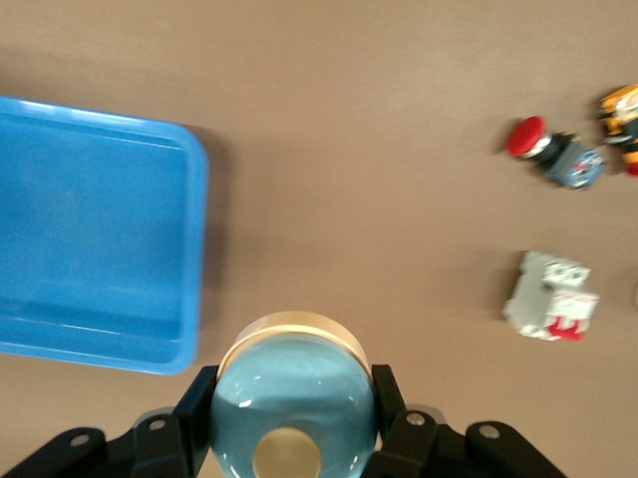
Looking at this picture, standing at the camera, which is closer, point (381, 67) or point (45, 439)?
point (381, 67)

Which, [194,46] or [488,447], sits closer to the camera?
[488,447]

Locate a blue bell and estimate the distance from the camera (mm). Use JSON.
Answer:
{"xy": [294, 406], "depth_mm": 121}

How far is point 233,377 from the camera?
129mm

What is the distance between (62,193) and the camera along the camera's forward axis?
1.250 ft

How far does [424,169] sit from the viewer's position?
370mm

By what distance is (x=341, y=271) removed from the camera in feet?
1.32

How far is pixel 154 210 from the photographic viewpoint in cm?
38.5

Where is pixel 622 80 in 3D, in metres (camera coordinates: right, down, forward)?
(0.269, -0.144, 0.342)

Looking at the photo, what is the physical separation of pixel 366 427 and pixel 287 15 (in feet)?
1.09

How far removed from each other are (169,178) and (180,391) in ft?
0.84

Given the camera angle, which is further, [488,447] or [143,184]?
[143,184]

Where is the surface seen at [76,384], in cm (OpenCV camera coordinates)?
(-29.5, 17.4, 45.9)

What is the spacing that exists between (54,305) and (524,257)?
1.666ft

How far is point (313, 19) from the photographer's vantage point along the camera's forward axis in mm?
332

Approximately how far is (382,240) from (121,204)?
26.5 centimetres

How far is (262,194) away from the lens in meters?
0.38

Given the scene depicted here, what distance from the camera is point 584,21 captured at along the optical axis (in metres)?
0.33
